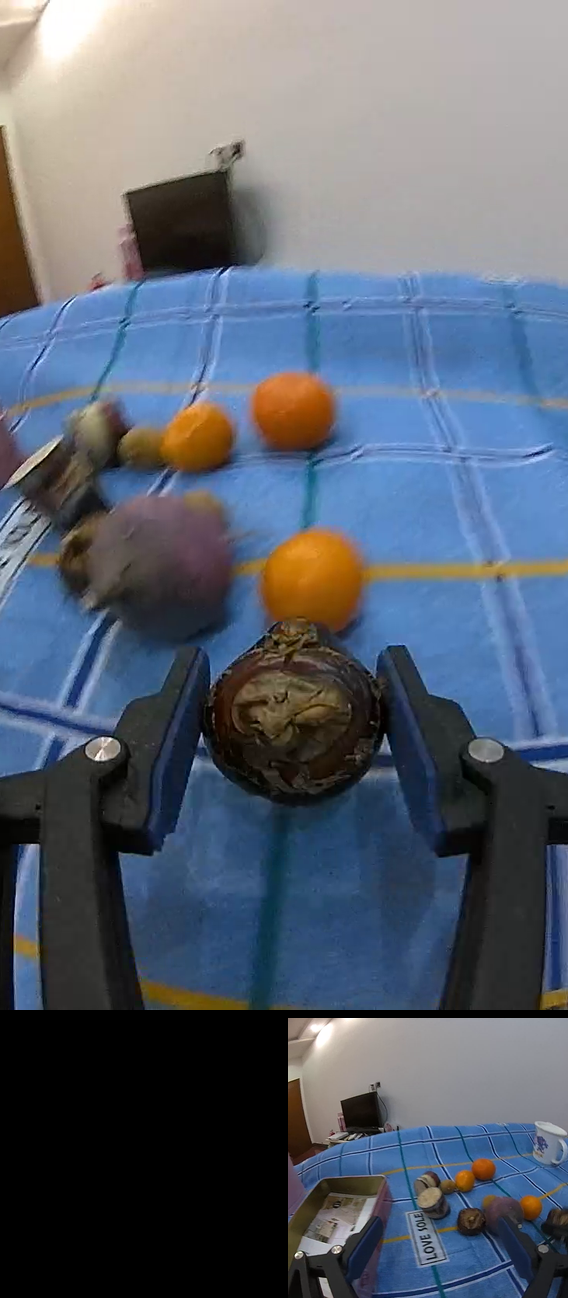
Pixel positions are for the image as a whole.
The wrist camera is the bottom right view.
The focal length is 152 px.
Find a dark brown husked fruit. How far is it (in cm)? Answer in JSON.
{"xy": [470, 1221], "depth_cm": 18.3}
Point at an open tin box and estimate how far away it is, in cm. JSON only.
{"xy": [327, 1202], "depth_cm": 23.4}
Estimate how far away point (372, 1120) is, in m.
1.581
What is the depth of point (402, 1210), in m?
0.231
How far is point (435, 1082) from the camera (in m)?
1.218
